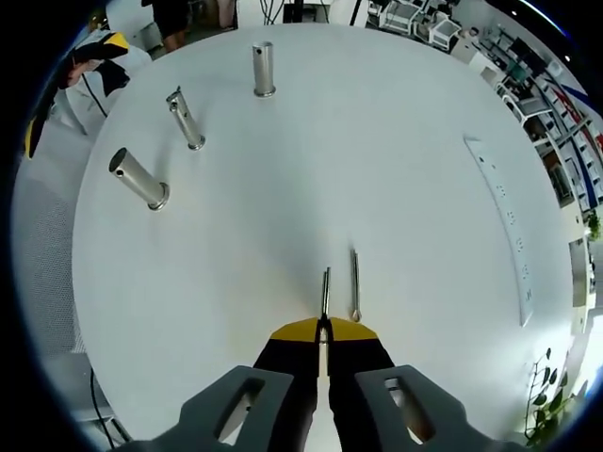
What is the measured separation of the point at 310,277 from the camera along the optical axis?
0.457 ft

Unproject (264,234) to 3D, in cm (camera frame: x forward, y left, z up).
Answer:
(14.4, 3.6, -0.3)

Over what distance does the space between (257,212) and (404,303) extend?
136mm

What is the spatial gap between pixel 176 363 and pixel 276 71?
13.52 inches

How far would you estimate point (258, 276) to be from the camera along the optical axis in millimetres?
135

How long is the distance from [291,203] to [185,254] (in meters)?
0.095

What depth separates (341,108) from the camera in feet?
0.619

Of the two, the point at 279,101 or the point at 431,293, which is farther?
the point at 279,101

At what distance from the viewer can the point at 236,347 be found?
11.9cm

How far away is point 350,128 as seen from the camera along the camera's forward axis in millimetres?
181

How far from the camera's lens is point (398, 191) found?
0.547 feet

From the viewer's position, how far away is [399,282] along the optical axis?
14.5 cm

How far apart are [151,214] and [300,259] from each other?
14.2 cm

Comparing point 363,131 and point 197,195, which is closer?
point 197,195

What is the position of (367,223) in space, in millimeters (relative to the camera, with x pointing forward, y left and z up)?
(155, -43, 6)

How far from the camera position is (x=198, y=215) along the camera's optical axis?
0.142 metres

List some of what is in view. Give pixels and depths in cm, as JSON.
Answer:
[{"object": "cotter pin", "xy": [327, 286], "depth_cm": 13.6}]

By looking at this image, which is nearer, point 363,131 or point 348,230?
point 348,230
